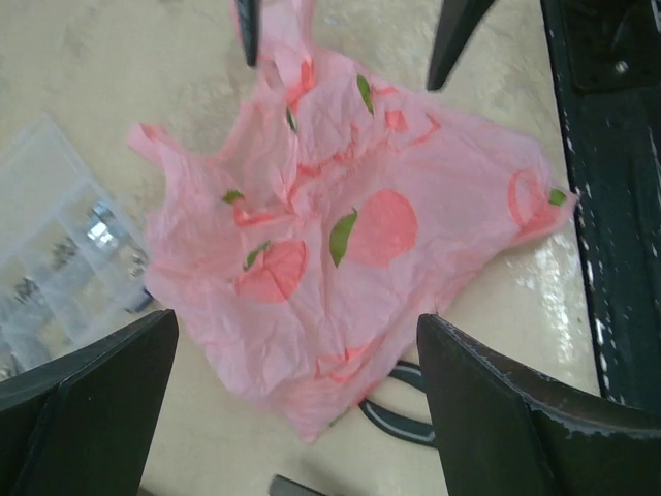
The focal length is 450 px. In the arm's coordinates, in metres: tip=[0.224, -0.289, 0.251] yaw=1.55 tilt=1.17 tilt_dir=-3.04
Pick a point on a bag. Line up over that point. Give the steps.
Bag: pixel (325, 229)
Spot straight below the gripper: (370, 361)
Offset right in the picture ≈ -0.030 m
Offset up in the picture ≈ 0.098 m
Picture right, in the arm's axes = (cos(yaw), sin(yaw)) = (cos(1.55), sin(1.55)) = (0.021, 1.000)
Picture up, in the arm's axes = (-sin(yaw), cos(yaw)) = (-1.000, 0.021)
Move = offset right × picture right + offset up × picture up = -0.030 × (0.021, 1.000) + 0.098 × (-1.000, 0.021) = (-0.099, -0.028) m
New position = tip + move = (0.224, -0.289) + (-0.099, -0.028) = (0.125, -0.317) m
Length of the move = √((-0.099)² + (-0.028)²) = 0.103 m
Already lined up (within 0.02 m)? 0.103 ≥ 0.02, so no
